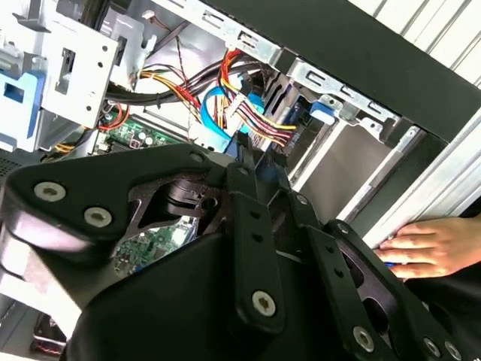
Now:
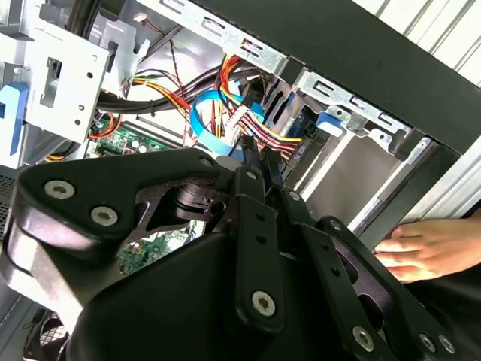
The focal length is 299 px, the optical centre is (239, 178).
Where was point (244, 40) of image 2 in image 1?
[241, 33]
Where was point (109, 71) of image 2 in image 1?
[118, 64]
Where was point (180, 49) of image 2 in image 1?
[186, 45]
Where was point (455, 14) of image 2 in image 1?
[452, 12]
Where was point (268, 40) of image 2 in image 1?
[265, 33]
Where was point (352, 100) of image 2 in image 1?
[342, 89]
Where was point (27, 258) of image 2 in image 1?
on the gripper
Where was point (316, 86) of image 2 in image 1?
[309, 76]
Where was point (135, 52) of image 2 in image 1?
[143, 47]
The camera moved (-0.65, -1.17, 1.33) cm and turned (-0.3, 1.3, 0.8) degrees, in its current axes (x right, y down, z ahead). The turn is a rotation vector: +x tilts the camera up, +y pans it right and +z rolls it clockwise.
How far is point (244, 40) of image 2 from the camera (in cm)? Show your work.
Match in image 1: (241, 33)
Lens distortion: small
With the camera's turn undone = (241, 33) rotated by (0.3, -1.3, -0.8) degrees = (232, 31)
Shift in x = 232 - 244 = -12 px
Pixels from centre = 232 - 239 = -7 px
Depth = (focal length * move right - pixels from centre * move ahead) / shift = (299 * (-0.65) - (-7) * 1.33) / (-12) = (-194.35 - (-9.31)) / (-12) = -185.04 / (-12) = 15.4 cm
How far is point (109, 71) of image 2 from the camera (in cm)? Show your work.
Match in image 1: (118, 64)
Lens distortion: small
With the camera's turn undone = (118, 64) rotated by (0.3, -1.3, -0.8) degrees = (108, 63)
Shift in y = 63 - 71 = -8 px, too small to triangulate
Estimated depth ~ 26.3 cm
